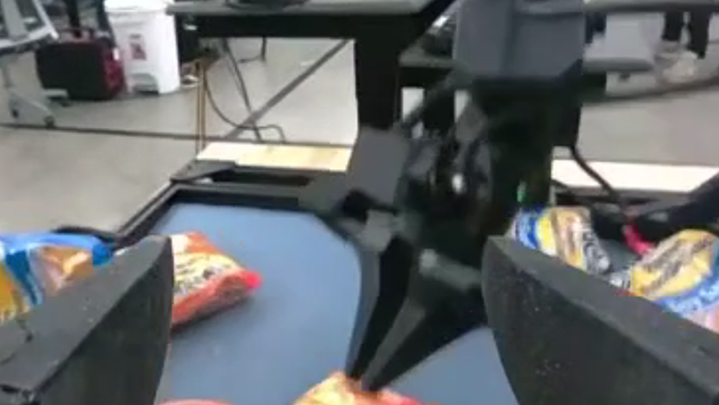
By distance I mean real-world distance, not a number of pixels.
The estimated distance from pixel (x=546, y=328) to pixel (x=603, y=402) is 1.3cm.
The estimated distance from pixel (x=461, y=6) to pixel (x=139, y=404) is 27.3cm.
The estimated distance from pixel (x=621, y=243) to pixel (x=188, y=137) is 297.0cm.
